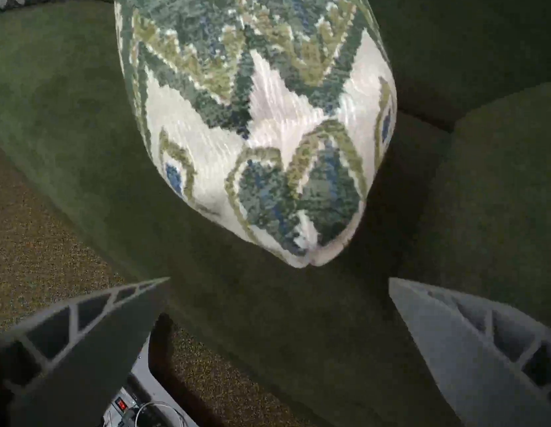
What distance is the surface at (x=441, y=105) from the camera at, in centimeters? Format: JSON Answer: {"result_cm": 62.5}
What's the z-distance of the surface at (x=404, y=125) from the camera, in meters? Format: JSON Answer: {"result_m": 0.645}
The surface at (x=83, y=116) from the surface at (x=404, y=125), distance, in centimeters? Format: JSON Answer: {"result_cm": 65.2}
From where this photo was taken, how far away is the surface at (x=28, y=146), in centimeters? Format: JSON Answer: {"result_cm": 59.6}
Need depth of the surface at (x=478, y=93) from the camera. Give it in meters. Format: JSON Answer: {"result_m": 0.567}
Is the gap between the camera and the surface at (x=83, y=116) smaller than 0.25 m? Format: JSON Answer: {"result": false}
